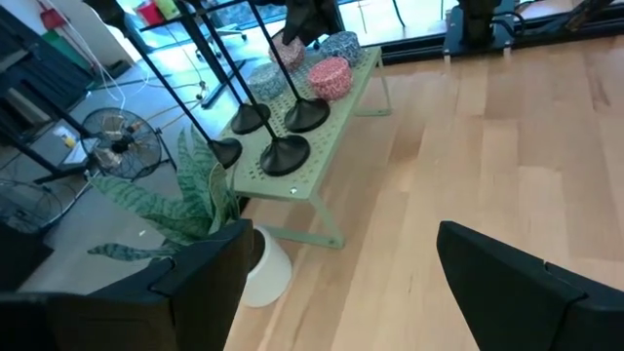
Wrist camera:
[request] Relative to the camera, is point (268, 206) nearer than point (456, 265)?
[reply] no
[request] Tell me the distance from the viewpoint to point (375, 313). Answer in cm. Don't use digits.
[reply] thirty-eight centimetres
[request] Camera distance of point (95, 151)? Answer in cm. Don't use digits.
[reply] two hundred twenty-eight centimetres
[request] At what distance from the camera does point (45, 129) appear? Answer in cm. Don't use digits.
[reply] three hundred twenty-one centimetres
[request] Looking at this photo, would you say point (379, 59) is nearer to the camera than point (331, 134)?
[reply] no
[request] Give me the direct distance from point (45, 129) to point (268, 206). Answer in cm. Don't use digits.
[reply] three hundred eighty-one centimetres
